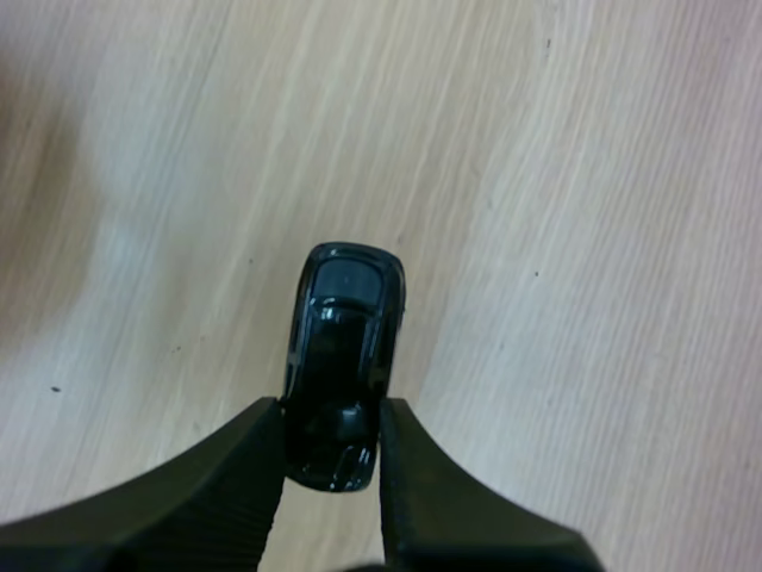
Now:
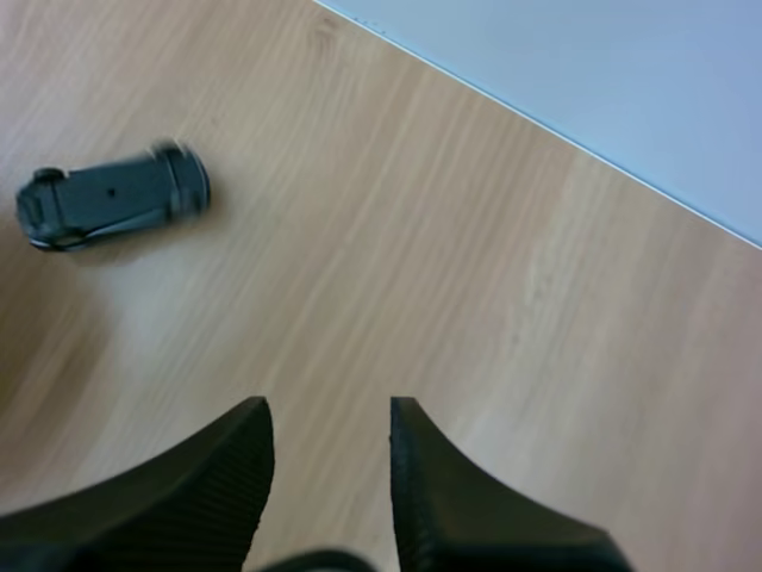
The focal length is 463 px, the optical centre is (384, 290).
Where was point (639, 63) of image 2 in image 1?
out of view
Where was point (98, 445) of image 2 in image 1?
[103, 228]
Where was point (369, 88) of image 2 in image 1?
out of view
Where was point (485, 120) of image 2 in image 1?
out of view
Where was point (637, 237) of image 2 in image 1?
out of view
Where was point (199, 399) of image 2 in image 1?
[203, 161]
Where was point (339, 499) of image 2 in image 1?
[383, 245]
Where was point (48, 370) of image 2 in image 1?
[25, 155]
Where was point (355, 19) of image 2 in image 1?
out of view
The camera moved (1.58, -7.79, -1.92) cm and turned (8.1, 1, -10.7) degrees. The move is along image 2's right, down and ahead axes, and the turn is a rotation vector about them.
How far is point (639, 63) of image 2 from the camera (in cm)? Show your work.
Match in image 1: out of view, so can't triangulate
Depth by eye ≈ 22.7 cm
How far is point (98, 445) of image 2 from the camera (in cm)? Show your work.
Match in image 1: (103, 228)
Lens distortion: small
Without the rotation = (103, 228) rotated by (-8.1, -1, 10.7) degrees = (107, 242)
Shift in y = 242 − 445 = -203 px
Pixels from centre = 242 − 290 = -48 px
Depth = (focal length × move down − pixels from centre × move ahead) / shift = (463 × (-7.79) − (-48) × (-1.92)) / (-203) = (-3606.77 − 92.16) / (-203) = -3698.93 / (-203) = 18.2 cm
